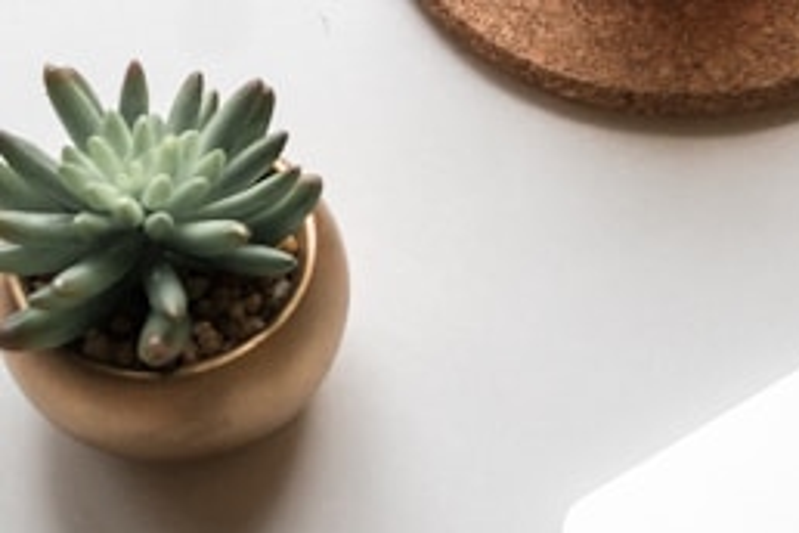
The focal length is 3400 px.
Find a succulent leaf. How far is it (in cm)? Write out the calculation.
Location: (88, 277)
Edges: (29, 305), (140, 246)
Apparent size = sqrt((140 - 29)^2 + (305 - 246)^2) = 126 px
Real size: about 3.0 cm
Distance from the camera = focal length * real size / apparent size = 3400 * 3.0 / 126 = 81.0 cm
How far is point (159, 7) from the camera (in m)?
0.962
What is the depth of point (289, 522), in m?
0.893
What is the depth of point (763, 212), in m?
0.955
